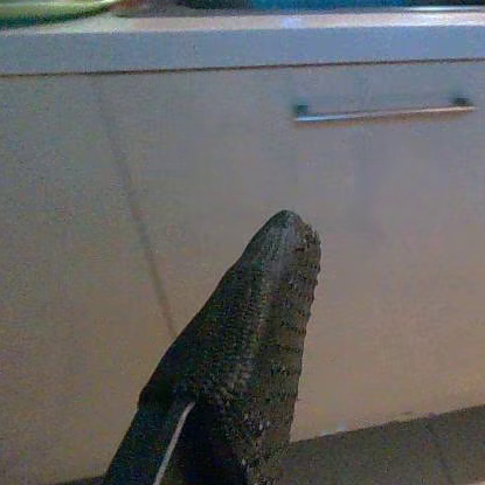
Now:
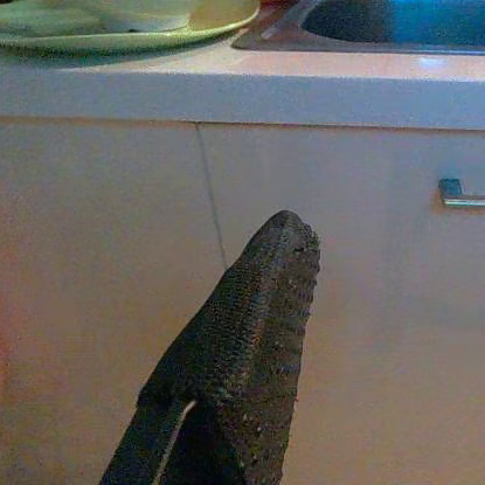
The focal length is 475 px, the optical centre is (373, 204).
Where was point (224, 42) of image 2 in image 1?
[105, 13]
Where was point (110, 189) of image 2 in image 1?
[19, 139]
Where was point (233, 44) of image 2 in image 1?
[116, 13]
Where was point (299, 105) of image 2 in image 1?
[179, 52]
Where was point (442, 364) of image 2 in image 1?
[323, 262]
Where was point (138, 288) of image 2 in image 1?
[52, 231]
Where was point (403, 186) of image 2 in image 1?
[269, 112]
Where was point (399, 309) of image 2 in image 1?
hidden
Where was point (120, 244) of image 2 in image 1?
[32, 191]
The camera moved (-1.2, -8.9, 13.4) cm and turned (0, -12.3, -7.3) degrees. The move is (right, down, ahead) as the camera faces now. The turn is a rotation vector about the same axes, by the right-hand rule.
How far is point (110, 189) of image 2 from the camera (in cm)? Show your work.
In image 1: (19, 139)
Lens distortion: small
Without the rotation = (19, 139) rotated by (0, 12.3, 7.3) degrees = (167, 113)
Shift in y = 113 - 189 = -76 px
Pixels from centre = 113 - 204 = -91 px
Depth = (focal length * move down - pixels from centre * move ahead) / shift = (475 * (-8.9) - (-91) * 13.4) / (-76) = (-4227.5 - (-1219.4)) / (-76) = -3008.1 / (-76) = 39.6 cm
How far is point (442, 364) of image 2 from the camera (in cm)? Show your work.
In image 1: (323, 262)
Lens distortion: small
Without the rotation = (323, 262) rotated by (0, 12.3, 7.3) degrees = (418, 262)
Shift in y = 262 - 364 = -102 px
Pixels from centre = 262 - 204 = 58 px
Depth = (focal length * move down - pixels from centre * move ahead) / shift = (475 * (-8.9) - 58 * 13.4) / (-102) = (-4227.5 - 777.2) / (-102) = -5004.7 / (-102) = 49.1 cm
